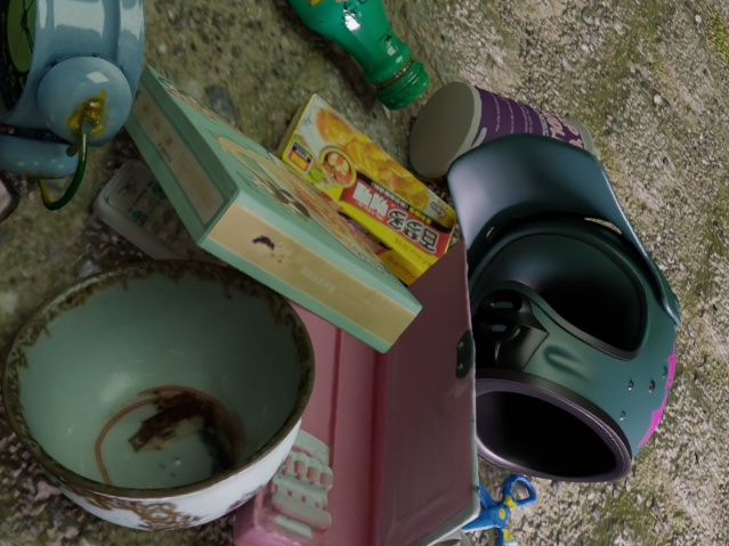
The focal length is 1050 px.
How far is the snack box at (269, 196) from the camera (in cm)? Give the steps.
Edges: (126, 119), (410, 324)
Real size ≈ 21.1 cm
Size in pixels = √((410 − 126)² + (324 − 119)²) = 350 px
Distance = focal length × real size ÷ size in pixels = 1050 × 21.1 ÷ 350 = 63.3 cm
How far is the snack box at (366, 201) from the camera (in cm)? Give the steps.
Edges: (296, 113), (439, 258)
Real size ≈ 15.4 cm
Size in pixels = √((439 − 296)² + (258 − 113)²) = 204 px
Distance = focal length × real size ÷ size in pixels = 1050 × 15.4 ÷ 204 = 79.3 cm
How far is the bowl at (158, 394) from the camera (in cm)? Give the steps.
Edges: (2, 390), (312, 390)
Real size ≈ 17.0 cm
Size in pixels = 312 − 2 = 310 px
Distance = focal length × real size ÷ size in pixels = 1050 × 17.0 ÷ 310 = 57.6 cm
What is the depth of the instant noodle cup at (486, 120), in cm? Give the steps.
Edges: (408, 154), (584, 126)
Real size ≈ 15.3 cm
Size in pixels = √((584 − 408)² + (154 − 126)²) = 178 px
Distance = focal length × real size ÷ size in pixels = 1050 × 15.3 ÷ 178 = 90.3 cm
